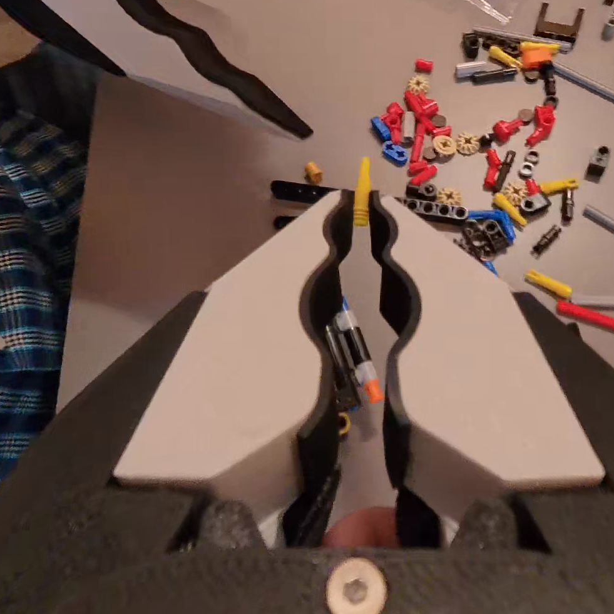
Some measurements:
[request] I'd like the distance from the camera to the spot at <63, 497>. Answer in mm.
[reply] ~68 mm
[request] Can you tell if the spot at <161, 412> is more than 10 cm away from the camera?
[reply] No
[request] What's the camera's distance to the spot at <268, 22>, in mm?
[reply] ~303 mm
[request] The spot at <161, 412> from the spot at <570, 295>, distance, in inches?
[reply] ~8 in
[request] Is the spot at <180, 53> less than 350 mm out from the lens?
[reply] Yes
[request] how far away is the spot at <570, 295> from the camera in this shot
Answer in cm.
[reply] ~22 cm
